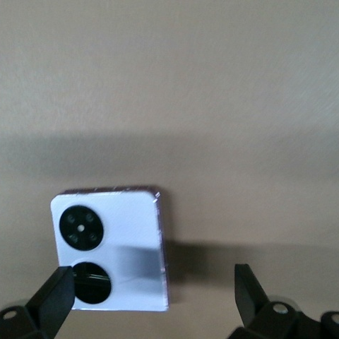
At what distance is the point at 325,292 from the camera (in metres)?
0.18

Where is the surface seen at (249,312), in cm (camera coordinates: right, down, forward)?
(3.5, 6.3, 11.9)

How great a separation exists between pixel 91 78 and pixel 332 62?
0.487ft

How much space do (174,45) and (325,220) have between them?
5.78 inches

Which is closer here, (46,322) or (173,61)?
(46,322)

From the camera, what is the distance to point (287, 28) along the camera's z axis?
15.9cm

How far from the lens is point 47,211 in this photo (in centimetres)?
20.0

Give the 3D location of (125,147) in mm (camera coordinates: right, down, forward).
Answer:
(-29, -15, 185)

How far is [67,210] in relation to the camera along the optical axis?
0.556 ft

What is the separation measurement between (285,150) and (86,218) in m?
0.13

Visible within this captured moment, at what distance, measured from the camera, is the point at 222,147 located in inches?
6.92

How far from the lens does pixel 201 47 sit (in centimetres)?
16.8

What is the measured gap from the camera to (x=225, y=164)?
17.7 centimetres

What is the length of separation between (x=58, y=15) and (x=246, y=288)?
19.6cm

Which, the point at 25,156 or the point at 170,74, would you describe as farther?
the point at 25,156

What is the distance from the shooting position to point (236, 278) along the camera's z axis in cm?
14.3

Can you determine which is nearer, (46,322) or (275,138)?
(46,322)

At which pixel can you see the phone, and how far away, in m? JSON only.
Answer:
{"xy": [111, 245], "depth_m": 0.170}
